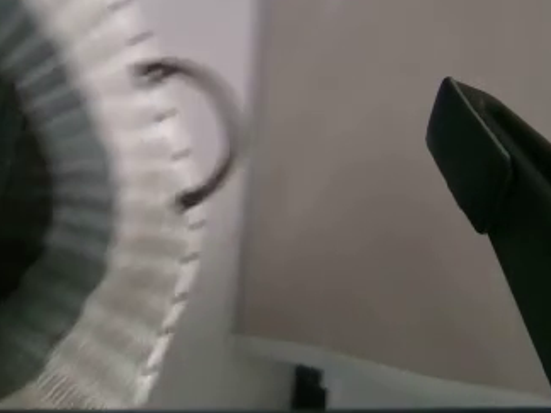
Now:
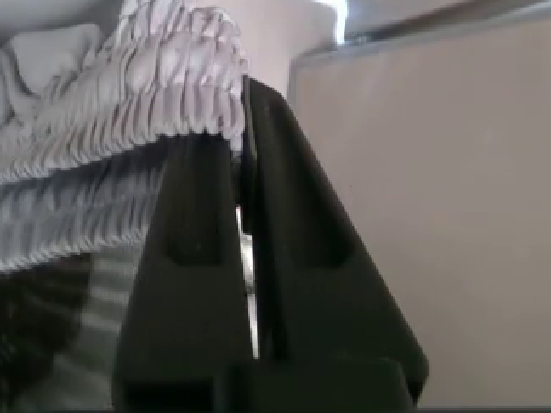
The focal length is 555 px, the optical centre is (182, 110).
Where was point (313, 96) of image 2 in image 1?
[281, 18]
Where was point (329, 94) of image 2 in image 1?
[297, 15]
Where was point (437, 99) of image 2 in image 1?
[404, 15]
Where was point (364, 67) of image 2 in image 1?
out of view
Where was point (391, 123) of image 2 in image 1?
[359, 42]
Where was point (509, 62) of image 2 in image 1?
out of view
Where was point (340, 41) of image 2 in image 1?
out of view
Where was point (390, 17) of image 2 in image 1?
out of view
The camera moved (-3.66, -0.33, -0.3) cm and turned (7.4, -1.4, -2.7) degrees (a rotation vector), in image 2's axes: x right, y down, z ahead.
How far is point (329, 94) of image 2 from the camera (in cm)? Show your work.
Match in image 1: (297, 15)
Lens distortion: small
Without the rotation = (297, 15) rotated by (-7.4, 1.4, 2.7) degrees = (312, 93)
Shift in x = 312 - 329 = -17 px
Pixels from centre = 312 - 182 = 130 px
Depth = (focal length * move right - pixels from centre * move ahead) / shift = (555 * (-3.66) - 130 * (-0.3)) / (-17) = (-2031.3 - (-39)) / (-17) = -1992.3 / (-17) = 117.2 cm
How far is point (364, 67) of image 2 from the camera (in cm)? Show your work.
Match in image 1: out of view, so can't triangulate
Depth: about 115.3 cm
